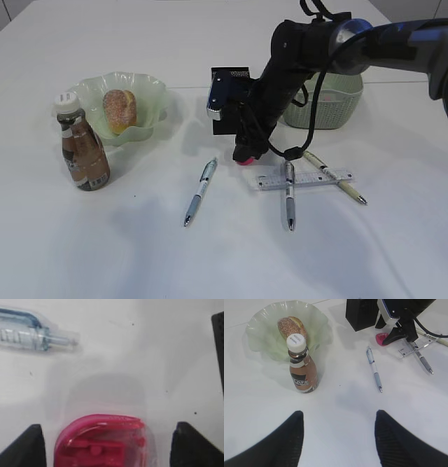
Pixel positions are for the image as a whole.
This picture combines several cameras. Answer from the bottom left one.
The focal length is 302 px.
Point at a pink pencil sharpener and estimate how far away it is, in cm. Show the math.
Position in the image: (100, 459)
Edges: (53, 457), (147, 462)
Size in pixels = √((147 − 53)² + (462 − 457)²) = 94 px
Real size ≈ 4.3 cm
Depth = focal length × real size ÷ size in pixels = 302 × 4.3 ÷ 94 = 13.8 cm
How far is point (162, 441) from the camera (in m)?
0.148
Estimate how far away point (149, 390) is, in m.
0.147
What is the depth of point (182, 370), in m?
0.149
